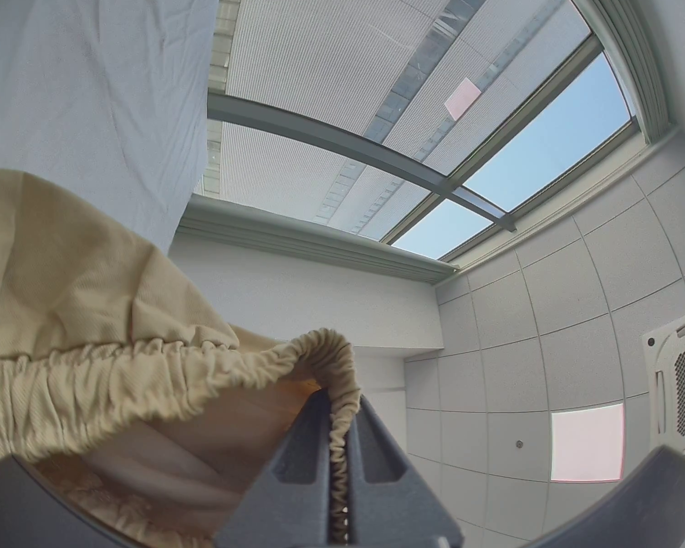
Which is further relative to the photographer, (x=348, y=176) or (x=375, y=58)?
(x=348, y=176)

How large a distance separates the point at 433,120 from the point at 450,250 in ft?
4.886

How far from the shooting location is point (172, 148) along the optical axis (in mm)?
694

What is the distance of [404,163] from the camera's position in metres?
1.405

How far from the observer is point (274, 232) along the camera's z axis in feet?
5.765

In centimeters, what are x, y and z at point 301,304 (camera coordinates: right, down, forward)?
(-34.9, 26.4, 197.2)

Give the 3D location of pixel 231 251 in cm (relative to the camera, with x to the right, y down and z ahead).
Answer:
(-93.4, -18.9, 184.6)

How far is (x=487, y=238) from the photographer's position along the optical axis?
211.6 centimetres

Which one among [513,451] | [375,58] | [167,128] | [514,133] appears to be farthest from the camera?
[513,451]

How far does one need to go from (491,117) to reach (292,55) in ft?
3.856

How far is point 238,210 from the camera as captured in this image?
5.092ft

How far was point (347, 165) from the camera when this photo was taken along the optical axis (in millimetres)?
1403

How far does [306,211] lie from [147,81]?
4.601 feet

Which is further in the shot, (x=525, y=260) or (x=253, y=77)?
(x=525, y=260)

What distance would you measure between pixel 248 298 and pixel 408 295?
1.633 metres

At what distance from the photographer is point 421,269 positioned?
241.4 cm

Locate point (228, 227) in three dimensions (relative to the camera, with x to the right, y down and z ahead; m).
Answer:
(-0.871, -0.350, 1.661)

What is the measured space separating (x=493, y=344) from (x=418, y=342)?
0.749 meters

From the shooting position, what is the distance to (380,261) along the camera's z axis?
7.321 ft

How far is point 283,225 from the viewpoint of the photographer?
1.700m

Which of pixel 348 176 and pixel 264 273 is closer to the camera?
pixel 348 176

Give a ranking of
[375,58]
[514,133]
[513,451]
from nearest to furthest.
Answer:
[375,58] → [514,133] → [513,451]

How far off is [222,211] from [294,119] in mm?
811
